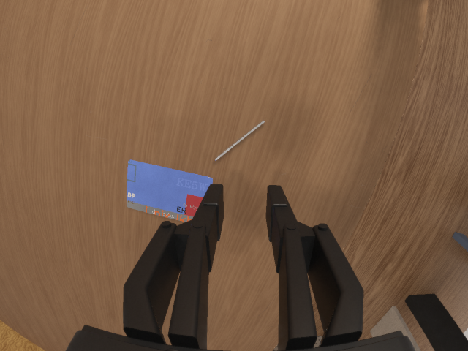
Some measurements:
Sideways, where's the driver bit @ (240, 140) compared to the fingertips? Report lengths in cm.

Left 0.5 cm.

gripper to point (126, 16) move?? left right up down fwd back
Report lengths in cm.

Left 10.9 cm; up 15.2 cm; forward 5.7 cm.

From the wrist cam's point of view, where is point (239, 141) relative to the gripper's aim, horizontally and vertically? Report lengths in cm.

Left 0.5 cm; up 2.9 cm.

